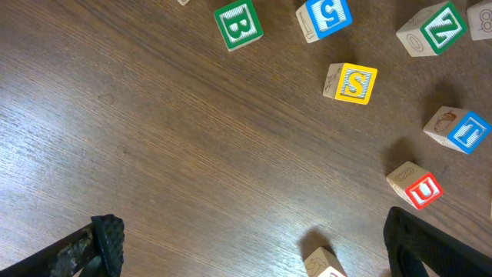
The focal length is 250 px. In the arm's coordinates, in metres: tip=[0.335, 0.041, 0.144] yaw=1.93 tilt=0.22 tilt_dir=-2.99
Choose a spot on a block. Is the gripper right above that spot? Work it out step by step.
Block: pixel (436, 27)
Going straight down, the gripper lands at: (238, 135)
Gap right in the picture ≈ 0.157 m
Gap up in the picture ≈ 0.097 m
Picture right, in the arm's axes = (cos(yaw), sin(yaw)) = (cos(1.93), sin(1.93)) = (-0.352, 0.936)
Picture up, in the arm's axes = (-sin(yaw), cos(yaw)) = (-0.936, -0.352)
Move = gap right * picture right + gap up * picture up = 0.157 * (-0.352, 0.936) + 0.097 * (-0.936, -0.352) = (-0.146, 0.113) m
Target = tip + move = (0.335, 0.041) + (-0.146, 0.113) = (0.189, 0.154) m
Length of the move = sqrt((-0.146)^2 + 0.113^2) = 0.185 m
Lined up (within 0.02 m)? 0.185 >= 0.02, so no
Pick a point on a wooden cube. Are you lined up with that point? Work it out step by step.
Wooden cube: pixel (413, 183)
Going straight down, the gripper lands at: (238, 135)
Gap right in the picture ≈ 0.167 m
Gap up in the picture ≈ -0.040 m
Picture right, in the arm's axes = (cos(yaw), sin(yaw)) = (cos(1.93), sin(1.93)) = (-0.352, 0.936)
Picture up, in the arm's axes = (-sin(yaw), cos(yaw)) = (-0.936, -0.352)
Move = gap right * picture right + gap up * picture up = 0.167 * (-0.352, 0.936) + (-0.040) * (-0.936, -0.352) = (-0.021, 0.170) m
Target = tip + move = (0.335, 0.041) + (-0.021, 0.170) = (0.314, 0.211) m
Length of the move = sqrt((-0.021)^2 + 0.170^2) = 0.171 m
Lined up (within 0.02 m)? 0.171 >= 0.02, so no
